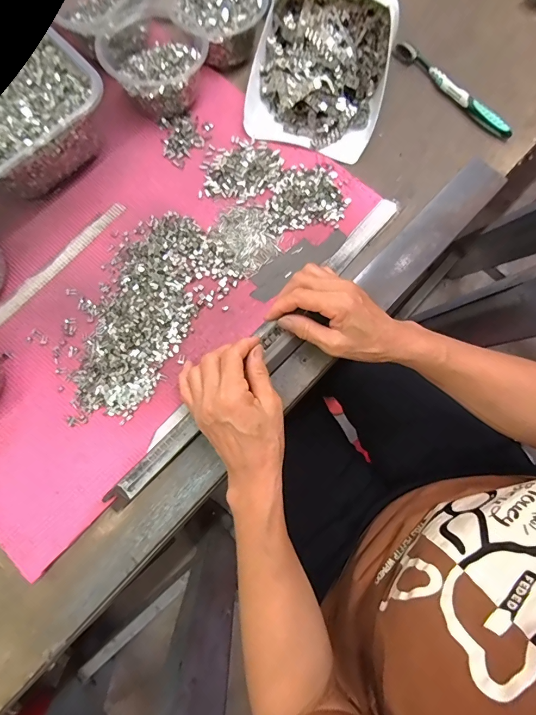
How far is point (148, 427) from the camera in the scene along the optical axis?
37.6 centimetres

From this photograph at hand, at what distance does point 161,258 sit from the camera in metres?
0.409

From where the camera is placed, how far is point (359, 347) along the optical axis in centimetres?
35.1

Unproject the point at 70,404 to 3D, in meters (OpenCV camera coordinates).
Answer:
(-0.199, 0.047, 0.379)

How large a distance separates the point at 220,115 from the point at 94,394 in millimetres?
360

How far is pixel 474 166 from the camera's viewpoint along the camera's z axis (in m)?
0.444

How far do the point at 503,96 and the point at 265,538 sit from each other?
59.5 centimetres

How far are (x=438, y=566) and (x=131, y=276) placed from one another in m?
0.393

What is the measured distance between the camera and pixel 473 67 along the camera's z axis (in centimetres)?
49.6

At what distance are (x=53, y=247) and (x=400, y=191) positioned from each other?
0.405 m

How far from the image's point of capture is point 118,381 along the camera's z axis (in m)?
0.379

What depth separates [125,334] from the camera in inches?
15.11

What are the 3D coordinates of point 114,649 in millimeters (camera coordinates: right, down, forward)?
(-333, 634, 815)

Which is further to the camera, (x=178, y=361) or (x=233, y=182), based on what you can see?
(x=233, y=182)

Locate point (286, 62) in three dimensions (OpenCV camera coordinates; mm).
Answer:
(21, -336, 428)

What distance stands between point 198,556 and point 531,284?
3.059ft

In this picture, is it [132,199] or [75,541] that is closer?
[75,541]

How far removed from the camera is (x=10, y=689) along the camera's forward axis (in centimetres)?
33.2

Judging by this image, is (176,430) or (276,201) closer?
(176,430)

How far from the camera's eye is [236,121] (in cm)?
45.3

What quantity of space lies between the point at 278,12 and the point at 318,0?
4.8 centimetres
